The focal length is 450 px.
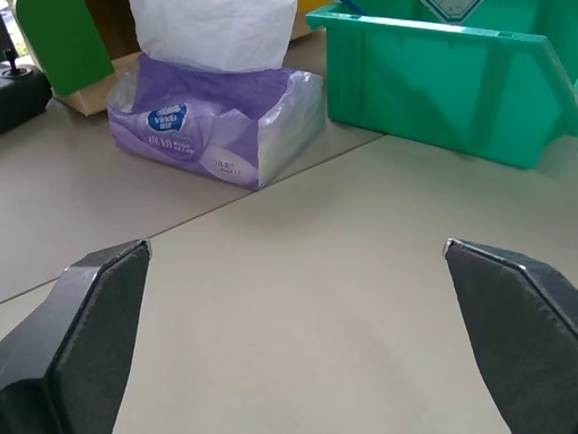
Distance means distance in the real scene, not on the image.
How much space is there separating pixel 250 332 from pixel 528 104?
0.196 meters

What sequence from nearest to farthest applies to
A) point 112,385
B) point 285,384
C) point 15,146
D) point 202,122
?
point 112,385
point 285,384
point 202,122
point 15,146

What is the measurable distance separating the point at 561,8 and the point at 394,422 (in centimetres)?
29.7

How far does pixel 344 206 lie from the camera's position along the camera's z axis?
261 mm

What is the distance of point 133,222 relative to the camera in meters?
0.257

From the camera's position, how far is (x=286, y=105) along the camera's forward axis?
0.918 ft

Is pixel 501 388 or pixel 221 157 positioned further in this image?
pixel 221 157

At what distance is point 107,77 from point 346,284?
0.258 metres

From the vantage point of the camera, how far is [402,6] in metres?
0.361

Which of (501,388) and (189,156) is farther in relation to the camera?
(189,156)

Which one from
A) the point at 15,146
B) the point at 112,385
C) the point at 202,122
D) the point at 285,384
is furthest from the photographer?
the point at 15,146

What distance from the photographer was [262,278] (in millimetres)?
217

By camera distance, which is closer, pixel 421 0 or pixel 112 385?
pixel 112 385

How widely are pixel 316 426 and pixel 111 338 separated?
10.6 cm

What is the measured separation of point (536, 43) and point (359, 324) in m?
0.166

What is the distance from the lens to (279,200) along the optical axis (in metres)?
0.267

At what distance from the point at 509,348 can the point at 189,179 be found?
0.779 ft

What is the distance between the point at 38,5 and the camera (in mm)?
291

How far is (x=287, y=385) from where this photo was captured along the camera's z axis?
170 mm

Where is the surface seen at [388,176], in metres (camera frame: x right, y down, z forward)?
(0.062, -0.025, 0.281)

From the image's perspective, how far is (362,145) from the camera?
31.2 centimetres

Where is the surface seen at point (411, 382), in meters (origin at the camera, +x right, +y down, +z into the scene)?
(0.047, 0.063, 0.170)

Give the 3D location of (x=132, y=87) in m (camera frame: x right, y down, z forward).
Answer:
(-0.108, -0.089, 0.303)
